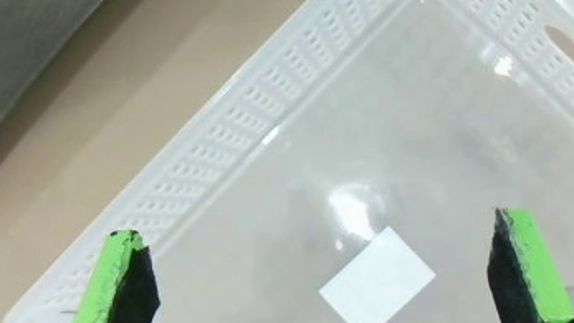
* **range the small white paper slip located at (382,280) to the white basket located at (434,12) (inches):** 5.7
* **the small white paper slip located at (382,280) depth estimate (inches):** 11.8
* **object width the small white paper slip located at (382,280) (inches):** 2.0
